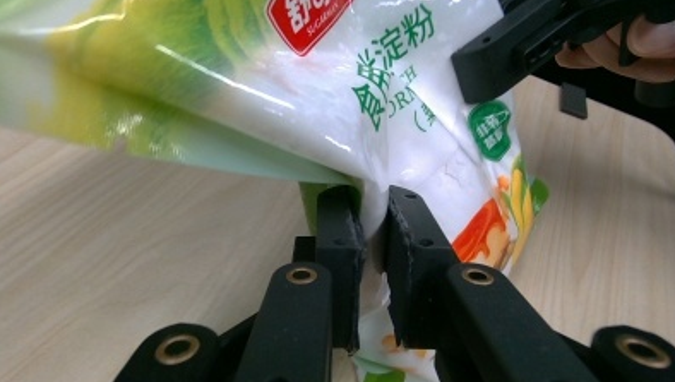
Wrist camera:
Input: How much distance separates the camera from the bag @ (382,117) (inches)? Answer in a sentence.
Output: The bag @ (382,117) has a depth from the camera of 3.9 inches.
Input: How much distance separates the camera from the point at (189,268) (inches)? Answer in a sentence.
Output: The point at (189,268) has a depth from the camera of 6.5 inches.
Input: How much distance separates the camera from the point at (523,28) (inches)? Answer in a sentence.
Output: The point at (523,28) has a depth from the camera of 5.0 inches.
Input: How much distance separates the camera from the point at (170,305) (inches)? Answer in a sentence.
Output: The point at (170,305) has a depth from the camera of 6.1 inches.
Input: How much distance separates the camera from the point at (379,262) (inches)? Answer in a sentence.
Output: The point at (379,262) has a depth from the camera of 3.7 inches.
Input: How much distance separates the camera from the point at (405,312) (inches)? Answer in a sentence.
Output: The point at (405,312) has a depth from the camera of 2.9 inches.
